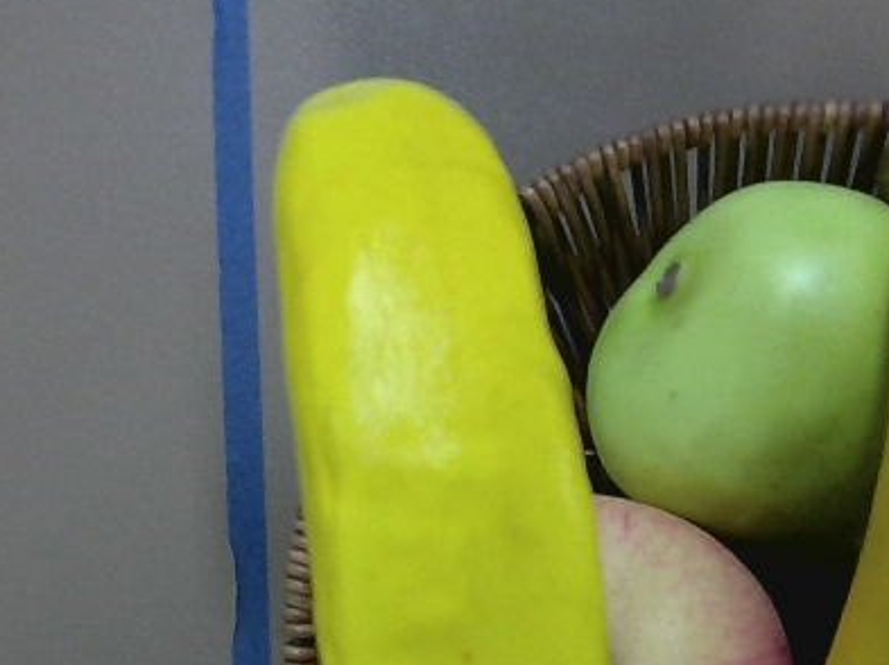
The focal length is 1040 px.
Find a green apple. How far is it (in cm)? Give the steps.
Pixel: (738, 383)
Edges: (724, 535), (756, 186)
Apparent size = sqrt((756 - 724)^2 + (535 - 186)^2) = 350 px
Actual size ≈ 6.7 cm
Depth = focal length * actual size / apparent size = 1040 * 6.7 / 350 = 19.9 cm
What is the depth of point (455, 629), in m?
0.126
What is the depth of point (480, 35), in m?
0.283
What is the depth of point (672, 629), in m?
0.187
